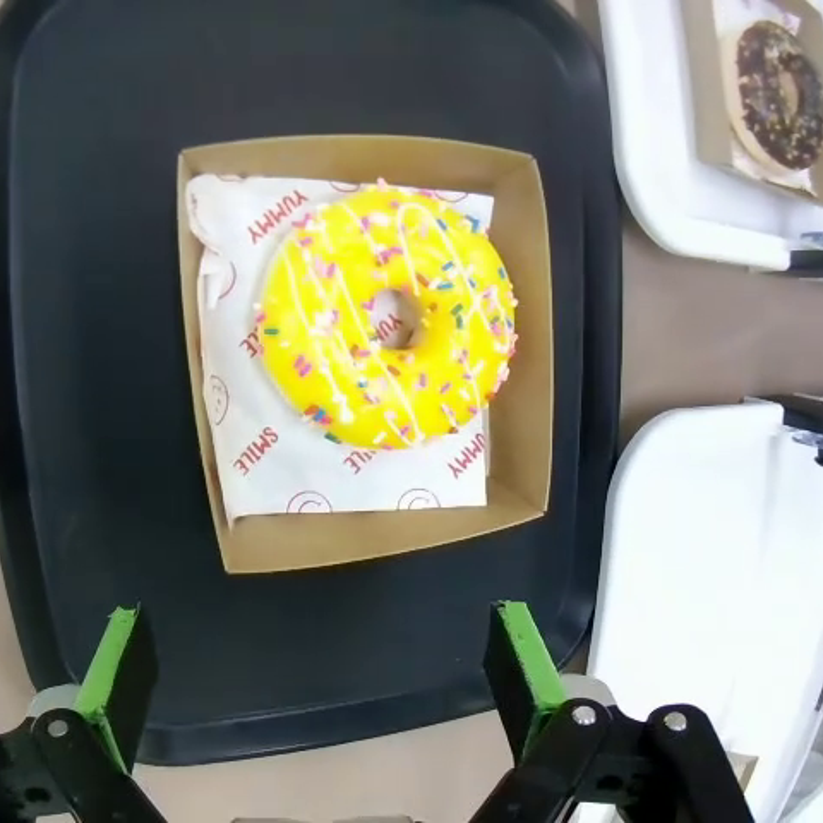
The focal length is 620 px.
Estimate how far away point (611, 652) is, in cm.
28.5
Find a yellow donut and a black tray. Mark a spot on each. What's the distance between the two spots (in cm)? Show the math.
Yellow donut: pixel (372, 395), depth ≈ 20.6 cm
Black tray: pixel (95, 90), depth ≈ 19.7 cm
Offset across the image ≈ 15.8 cm
Depth offset = 20.6 - 19.7 = 0.9 cm
Distance = √(offset across the image² + depth offset²) = √(15.8² + 0.9²) = 15.8 cm
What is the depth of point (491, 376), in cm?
21.7
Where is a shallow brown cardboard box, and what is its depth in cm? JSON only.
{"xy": [705, 50], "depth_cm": 25.3}
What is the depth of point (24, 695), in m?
0.23
